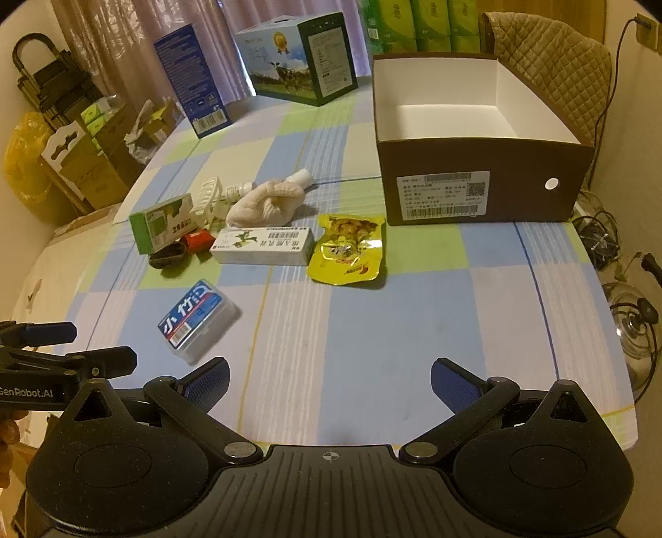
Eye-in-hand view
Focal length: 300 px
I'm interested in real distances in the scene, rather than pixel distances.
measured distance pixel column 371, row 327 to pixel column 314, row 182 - 255 mm
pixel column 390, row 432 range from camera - 238 mm
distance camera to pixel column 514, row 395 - 74 mm
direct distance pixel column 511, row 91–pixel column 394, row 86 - 225 mm
